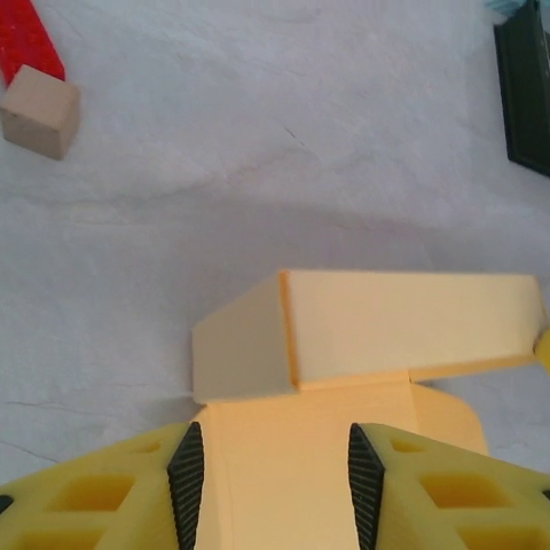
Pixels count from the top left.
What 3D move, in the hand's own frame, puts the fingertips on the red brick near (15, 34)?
5.5 inches left, then 3.3 inches up, then 8.2 inches forward
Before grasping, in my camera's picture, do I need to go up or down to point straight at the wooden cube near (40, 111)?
up
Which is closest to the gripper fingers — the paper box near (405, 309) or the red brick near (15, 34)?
the paper box
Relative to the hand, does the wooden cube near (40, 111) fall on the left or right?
left
